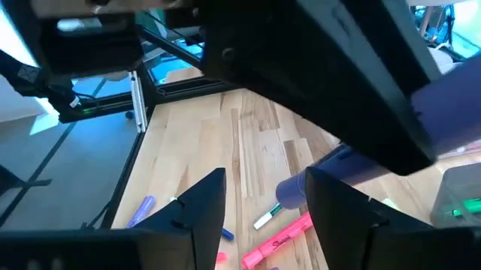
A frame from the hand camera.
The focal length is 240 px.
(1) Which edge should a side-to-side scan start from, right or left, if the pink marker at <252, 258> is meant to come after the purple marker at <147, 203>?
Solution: Left
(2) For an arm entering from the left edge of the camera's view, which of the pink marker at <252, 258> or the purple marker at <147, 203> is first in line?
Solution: The purple marker
